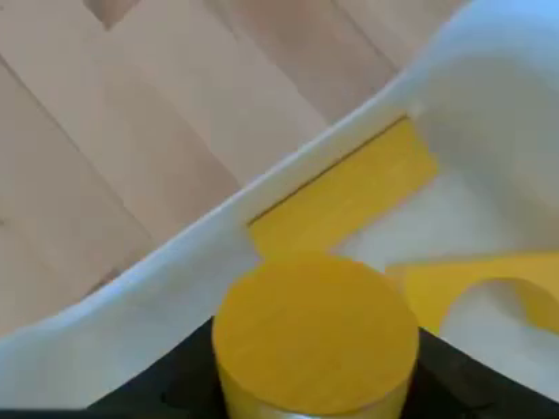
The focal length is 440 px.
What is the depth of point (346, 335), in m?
0.065
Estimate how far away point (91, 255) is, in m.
0.192
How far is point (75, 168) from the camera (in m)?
0.192
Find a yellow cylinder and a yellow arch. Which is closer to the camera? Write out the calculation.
Yellow cylinder: at (316, 325), depth: about 6.6 cm
Yellow arch: at (551, 276), depth: about 15.6 cm
Compare the depths: 6.6 < 15.6
Closer: yellow cylinder
